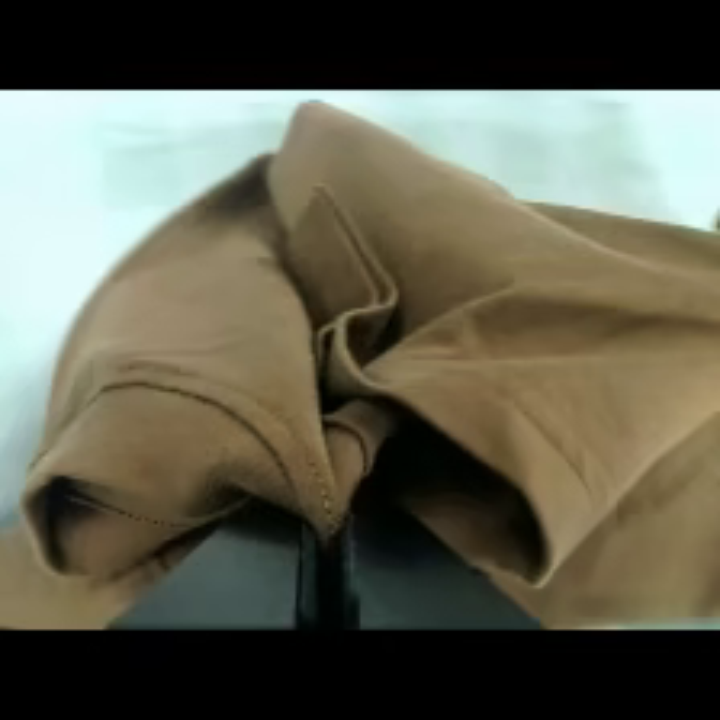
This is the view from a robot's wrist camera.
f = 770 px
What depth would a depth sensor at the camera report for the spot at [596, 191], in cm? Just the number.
48.1

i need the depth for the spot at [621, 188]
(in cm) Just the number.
49.3

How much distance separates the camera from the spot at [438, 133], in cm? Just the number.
42.4

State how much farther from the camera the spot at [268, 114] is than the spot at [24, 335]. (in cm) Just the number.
5.8

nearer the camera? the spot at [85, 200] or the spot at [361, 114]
spot at [85, 200]

